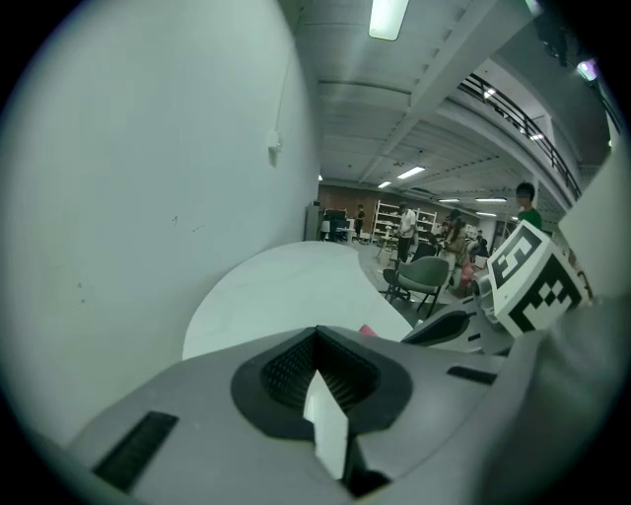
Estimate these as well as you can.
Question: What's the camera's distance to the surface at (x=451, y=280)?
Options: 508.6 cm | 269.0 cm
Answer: 269.0 cm

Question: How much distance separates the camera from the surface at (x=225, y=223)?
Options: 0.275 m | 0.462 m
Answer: 0.462 m

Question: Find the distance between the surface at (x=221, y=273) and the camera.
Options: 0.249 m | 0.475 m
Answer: 0.475 m

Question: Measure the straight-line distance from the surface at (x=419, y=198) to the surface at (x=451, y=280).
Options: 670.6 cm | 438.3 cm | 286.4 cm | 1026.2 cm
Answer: 286.4 cm

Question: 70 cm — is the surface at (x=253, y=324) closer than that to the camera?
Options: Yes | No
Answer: Yes

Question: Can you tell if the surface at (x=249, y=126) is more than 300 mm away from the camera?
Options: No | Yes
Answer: Yes

